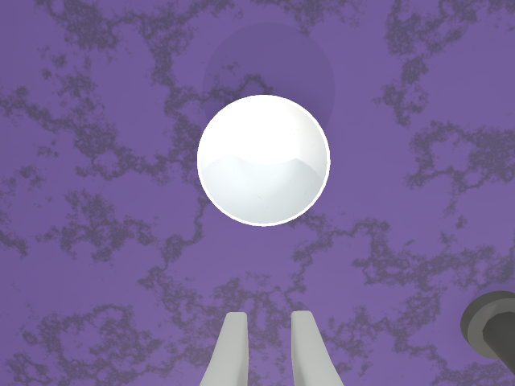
camera depth of the bowl at pixel (263, 160): 0.406 m.
the spot at (262, 203) observed depth: 0.407 m.
farther of the spot at (272, 178) and the spot at (445, 355): The spot at (445, 355).
